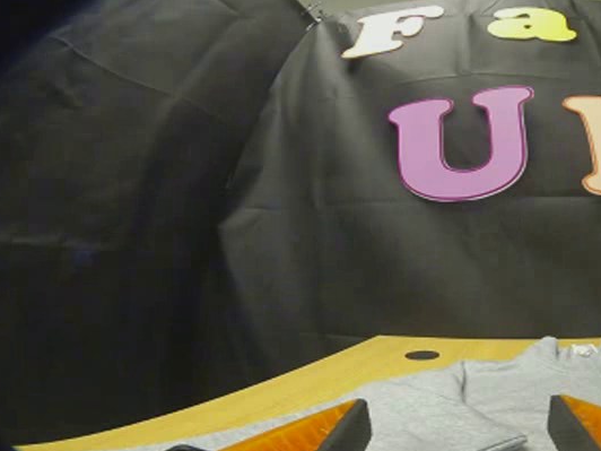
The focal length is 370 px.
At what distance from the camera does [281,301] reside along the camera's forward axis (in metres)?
0.813

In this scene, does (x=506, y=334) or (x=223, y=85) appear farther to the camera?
(x=223, y=85)

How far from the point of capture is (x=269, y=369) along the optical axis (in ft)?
2.635

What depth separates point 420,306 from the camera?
66.1 cm

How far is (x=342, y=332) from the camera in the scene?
29.66 inches

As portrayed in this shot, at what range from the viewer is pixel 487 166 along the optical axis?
2.020ft

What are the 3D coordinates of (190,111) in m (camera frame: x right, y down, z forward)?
(-0.281, -0.291, 0.783)

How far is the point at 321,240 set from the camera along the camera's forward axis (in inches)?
32.27

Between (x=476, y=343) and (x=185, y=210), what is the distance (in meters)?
0.685

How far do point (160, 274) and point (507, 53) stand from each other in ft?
3.088

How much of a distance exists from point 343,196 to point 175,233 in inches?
15.25

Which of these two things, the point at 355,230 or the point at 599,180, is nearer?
the point at 599,180

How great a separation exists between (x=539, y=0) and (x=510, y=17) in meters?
0.146

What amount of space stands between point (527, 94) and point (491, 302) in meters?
0.502

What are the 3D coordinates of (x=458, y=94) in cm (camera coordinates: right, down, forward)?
(31.2, -33.7, 69.4)

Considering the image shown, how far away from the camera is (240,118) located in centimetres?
89.7

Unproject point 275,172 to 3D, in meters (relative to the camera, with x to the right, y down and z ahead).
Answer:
(-0.068, -0.143, 0.878)

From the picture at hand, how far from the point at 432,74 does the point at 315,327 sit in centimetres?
70.8

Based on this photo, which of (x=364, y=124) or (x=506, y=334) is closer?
(x=506, y=334)

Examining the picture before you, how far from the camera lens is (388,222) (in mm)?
716

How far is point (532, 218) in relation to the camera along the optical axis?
0.562 metres
